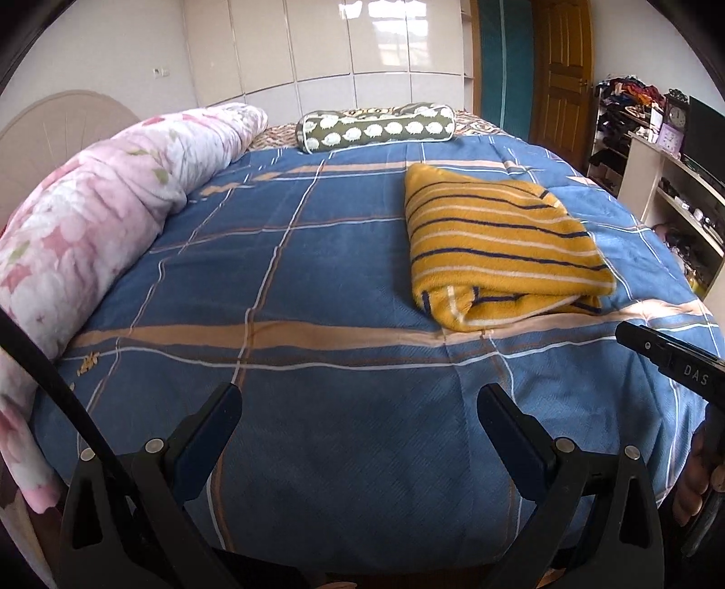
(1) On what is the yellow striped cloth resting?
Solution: The yellow striped cloth is resting on the bed.
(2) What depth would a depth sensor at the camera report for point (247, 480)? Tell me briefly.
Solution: 14.7 centimetres.
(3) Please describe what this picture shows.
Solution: The picture shows a bedroom in which black gripper jaws extend over a bed with a blue plaid cover, a folded yellow striped cloth, a patterned green pillow and a floral quilt, with furniture and a door in the background.
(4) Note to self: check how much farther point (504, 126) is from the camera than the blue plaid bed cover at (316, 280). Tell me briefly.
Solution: Roughly 206.6 centimetres farther from the camera.
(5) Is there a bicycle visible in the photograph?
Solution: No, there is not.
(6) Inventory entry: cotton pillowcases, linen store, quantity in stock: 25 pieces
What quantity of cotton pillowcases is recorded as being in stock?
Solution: 25 pieces
